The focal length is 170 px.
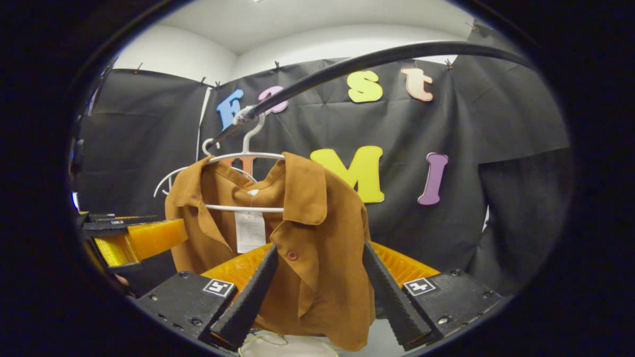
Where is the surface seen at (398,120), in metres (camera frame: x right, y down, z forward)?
(0.421, -0.344, 0.768)

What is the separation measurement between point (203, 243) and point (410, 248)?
0.908m

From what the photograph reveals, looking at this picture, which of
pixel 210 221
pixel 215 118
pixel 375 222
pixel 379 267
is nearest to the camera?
pixel 379 267

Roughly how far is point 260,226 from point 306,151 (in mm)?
649

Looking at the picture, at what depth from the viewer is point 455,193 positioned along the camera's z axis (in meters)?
0.668

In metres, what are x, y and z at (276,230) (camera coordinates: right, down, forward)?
(-0.057, 0.081, 0.221)

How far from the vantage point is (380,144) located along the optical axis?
2.603 ft

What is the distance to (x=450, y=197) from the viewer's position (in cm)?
68.0

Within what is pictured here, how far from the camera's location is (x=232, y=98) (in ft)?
3.161

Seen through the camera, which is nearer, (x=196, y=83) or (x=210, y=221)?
(x=210, y=221)

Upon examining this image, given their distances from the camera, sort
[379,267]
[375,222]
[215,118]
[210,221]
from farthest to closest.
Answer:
[215,118]
[375,222]
[210,221]
[379,267]

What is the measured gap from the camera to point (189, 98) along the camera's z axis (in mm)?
844

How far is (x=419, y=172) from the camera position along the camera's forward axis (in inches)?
28.43

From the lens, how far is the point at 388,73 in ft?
2.629

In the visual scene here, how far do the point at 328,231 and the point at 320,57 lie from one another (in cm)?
142.5

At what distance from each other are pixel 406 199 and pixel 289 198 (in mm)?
703

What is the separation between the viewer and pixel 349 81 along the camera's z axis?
0.846 metres

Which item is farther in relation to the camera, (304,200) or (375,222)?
(375,222)

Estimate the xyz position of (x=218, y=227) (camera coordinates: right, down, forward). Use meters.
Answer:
(-0.180, 0.101, 0.260)

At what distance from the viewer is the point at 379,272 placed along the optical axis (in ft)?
0.317

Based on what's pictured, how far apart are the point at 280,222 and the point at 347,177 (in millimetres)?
584

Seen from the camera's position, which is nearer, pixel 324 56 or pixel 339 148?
pixel 339 148

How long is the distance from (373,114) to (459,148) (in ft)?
1.699
